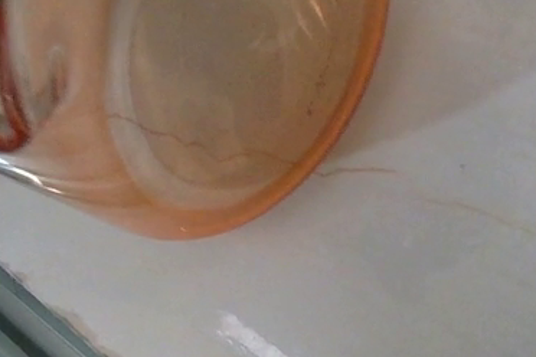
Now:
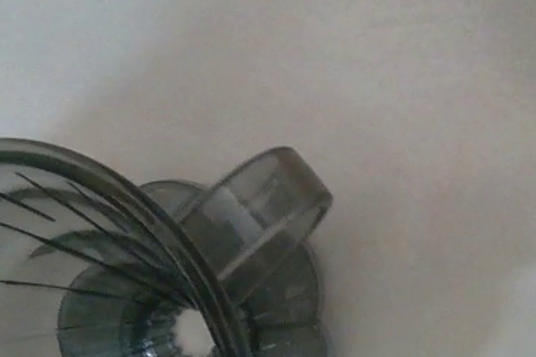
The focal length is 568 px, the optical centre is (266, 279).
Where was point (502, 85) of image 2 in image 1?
out of view
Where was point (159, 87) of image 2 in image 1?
out of view
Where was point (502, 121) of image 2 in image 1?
out of view
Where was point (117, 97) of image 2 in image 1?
out of view
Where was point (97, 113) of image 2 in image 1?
out of view
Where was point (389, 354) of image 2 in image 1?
out of view
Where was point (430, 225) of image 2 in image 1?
out of view
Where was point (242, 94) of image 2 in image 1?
out of view
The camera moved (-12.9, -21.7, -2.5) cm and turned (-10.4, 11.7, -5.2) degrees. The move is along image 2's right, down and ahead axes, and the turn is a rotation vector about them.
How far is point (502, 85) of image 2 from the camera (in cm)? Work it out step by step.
Match in image 1: out of view, so can't triangulate
Depth ≈ 14.7 cm
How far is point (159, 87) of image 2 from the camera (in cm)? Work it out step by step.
Match in image 1: out of view, so can't triangulate
Depth ≈ 18.1 cm
